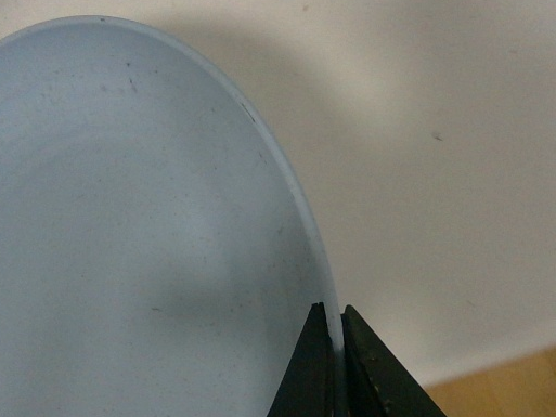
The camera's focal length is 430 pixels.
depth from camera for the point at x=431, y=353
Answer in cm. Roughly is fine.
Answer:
17
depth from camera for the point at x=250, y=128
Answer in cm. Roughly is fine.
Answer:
12
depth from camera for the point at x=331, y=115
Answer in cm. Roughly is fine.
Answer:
19
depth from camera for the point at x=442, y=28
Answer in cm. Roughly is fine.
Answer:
19
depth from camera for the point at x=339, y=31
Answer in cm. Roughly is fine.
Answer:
20
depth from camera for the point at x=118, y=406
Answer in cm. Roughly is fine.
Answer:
13
